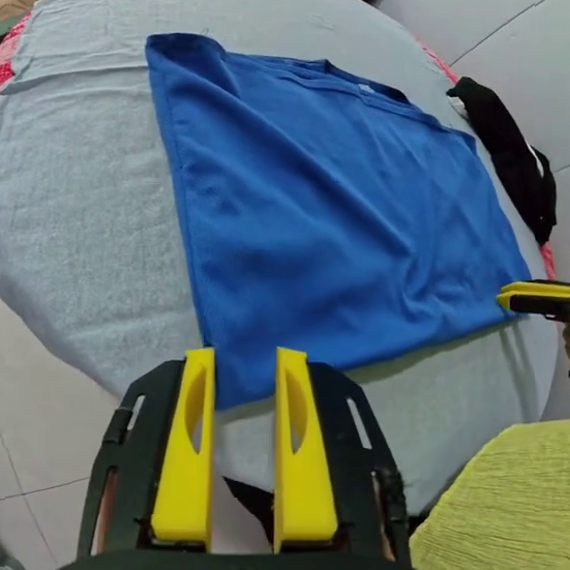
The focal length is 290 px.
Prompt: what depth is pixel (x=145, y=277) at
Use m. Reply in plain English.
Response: Relative to the camera, pixel (x=145, y=277) sits at a depth of 0.181 m.

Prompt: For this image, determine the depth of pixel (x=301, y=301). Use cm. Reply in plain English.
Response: Seen from the camera, pixel (x=301, y=301) lies at a depth of 22.3 cm.

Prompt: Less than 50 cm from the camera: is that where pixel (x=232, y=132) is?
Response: Yep.

